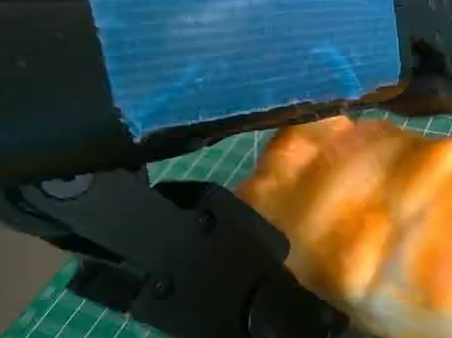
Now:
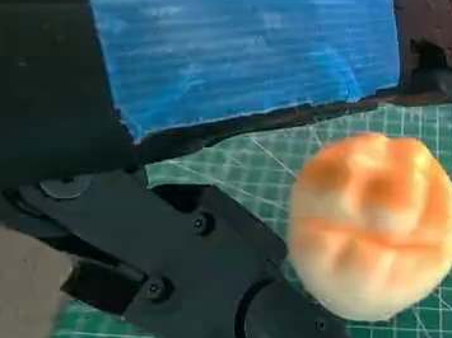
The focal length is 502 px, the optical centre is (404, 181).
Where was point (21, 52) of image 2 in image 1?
on the gripper
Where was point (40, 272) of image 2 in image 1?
out of view
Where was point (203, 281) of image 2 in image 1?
on the gripper
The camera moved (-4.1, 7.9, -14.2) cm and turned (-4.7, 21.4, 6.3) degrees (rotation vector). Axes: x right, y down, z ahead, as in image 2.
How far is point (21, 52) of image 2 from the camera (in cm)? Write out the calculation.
Same point in image 1: it moves with the camera, so can't triangulate
Depth ≈ 5.0 cm
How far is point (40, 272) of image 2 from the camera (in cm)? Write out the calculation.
Same point in image 1: out of view, so can't triangulate
Depth ≈ 20.5 cm
